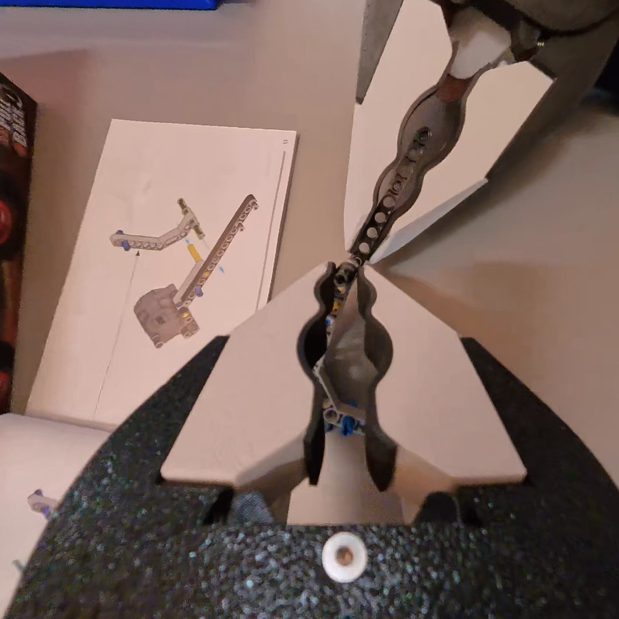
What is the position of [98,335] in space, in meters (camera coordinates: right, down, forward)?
(-0.122, 0.015, 0.232)

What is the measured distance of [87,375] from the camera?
0.744 feet

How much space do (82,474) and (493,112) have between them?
170 millimetres

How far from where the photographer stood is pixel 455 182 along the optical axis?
150 mm

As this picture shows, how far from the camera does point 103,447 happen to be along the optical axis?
0.241 ft

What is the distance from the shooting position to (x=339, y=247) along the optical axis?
0.220m

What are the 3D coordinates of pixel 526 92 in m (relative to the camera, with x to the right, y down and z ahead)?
(0.085, -0.084, 0.132)

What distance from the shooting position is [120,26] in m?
0.277

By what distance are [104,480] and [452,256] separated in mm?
193

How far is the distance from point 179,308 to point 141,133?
12.4cm

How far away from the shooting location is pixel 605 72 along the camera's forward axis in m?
0.191

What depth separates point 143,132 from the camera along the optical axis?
0.255 metres

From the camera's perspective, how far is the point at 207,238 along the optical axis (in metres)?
0.233

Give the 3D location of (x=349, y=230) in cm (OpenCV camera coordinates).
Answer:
(2.0, -3.8, 17.3)

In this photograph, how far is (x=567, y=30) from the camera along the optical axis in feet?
0.390
